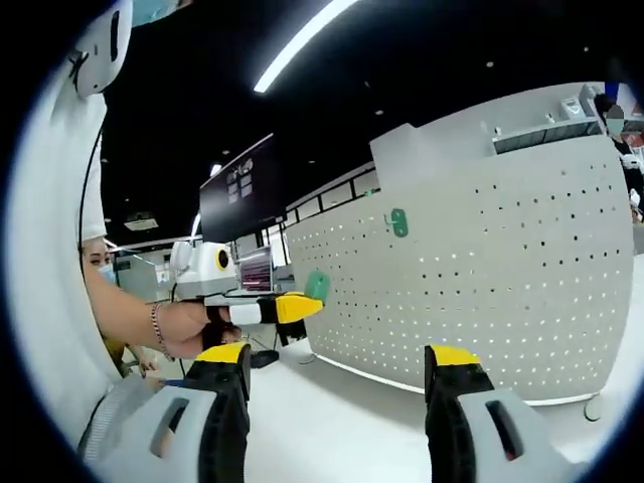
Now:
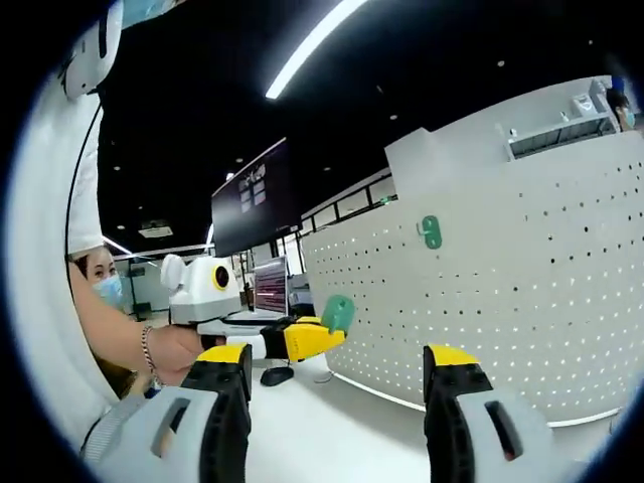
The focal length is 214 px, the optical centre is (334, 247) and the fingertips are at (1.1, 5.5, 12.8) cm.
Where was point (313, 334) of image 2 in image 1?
[298, 302]
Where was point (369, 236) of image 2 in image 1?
[345, 226]
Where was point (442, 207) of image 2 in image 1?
[410, 201]
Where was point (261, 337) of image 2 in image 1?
[257, 305]
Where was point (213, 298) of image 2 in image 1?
[216, 276]
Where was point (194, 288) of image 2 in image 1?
[201, 267]
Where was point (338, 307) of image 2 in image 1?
[317, 282]
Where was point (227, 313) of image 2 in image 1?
[227, 290]
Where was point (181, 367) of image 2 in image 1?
[188, 337]
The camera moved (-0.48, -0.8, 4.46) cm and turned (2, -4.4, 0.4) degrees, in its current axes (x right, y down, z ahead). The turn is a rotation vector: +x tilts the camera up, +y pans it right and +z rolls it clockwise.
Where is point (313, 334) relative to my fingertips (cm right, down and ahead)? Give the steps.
In image 1: (298, 302)
Lens distortion: too large to triangulate
Depth ≈ 16.0 cm
Right of the camera ≈ -1.7 cm
Down from the camera ≈ 7.0 cm
From the fingertips = (right, down, depth) - fingertips = (-1.7, 7.0, 16.0) - (1.1, 5.5, 12.8) = (-2.8, 1.5, 3.2) cm
Between the fingers? no
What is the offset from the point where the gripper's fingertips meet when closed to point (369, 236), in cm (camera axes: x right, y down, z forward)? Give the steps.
In image 1: (345, 226)
Lens distortion: small
Corrected for the turn = (345, 226) rotated by (-2, 4.4, -0.4) degrees = (361, 233)
Parallax in x = 361 - 369 = -8 px, too small to triangulate
Depth ≈ 35.4 cm
Right of the camera ≈ 6.0 cm
Down from the camera ≈ -1.8 cm
From the fingertips = (right, down, depth) - fingertips = (6.0, -1.8, 35.4) - (1.1, 5.5, 12.8) = (4.9, -7.3, 22.6) cm
Between the fingers? no
